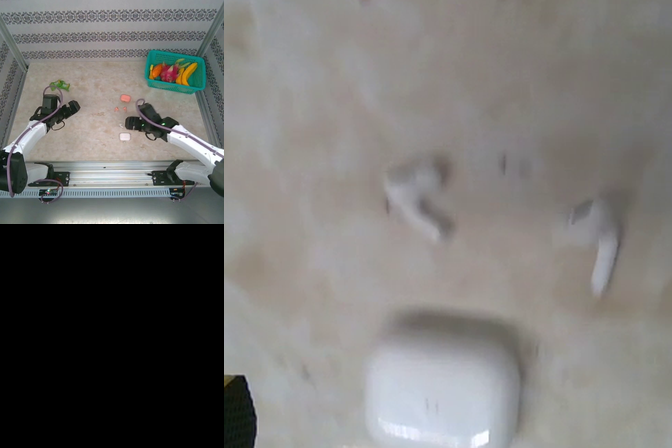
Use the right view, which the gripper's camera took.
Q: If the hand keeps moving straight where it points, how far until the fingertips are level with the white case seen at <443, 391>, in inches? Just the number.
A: 3.1
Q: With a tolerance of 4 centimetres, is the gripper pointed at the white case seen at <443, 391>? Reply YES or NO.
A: NO.
